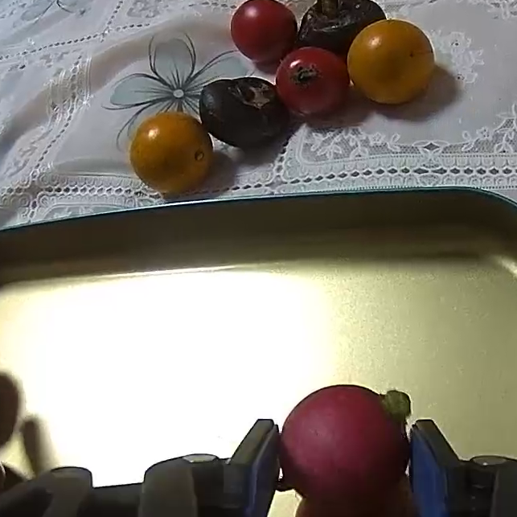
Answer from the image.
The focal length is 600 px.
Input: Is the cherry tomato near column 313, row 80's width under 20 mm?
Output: No.
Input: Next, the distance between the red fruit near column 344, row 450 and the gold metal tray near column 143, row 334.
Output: 147 mm.
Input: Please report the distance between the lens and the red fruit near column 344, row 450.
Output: 127 mm.
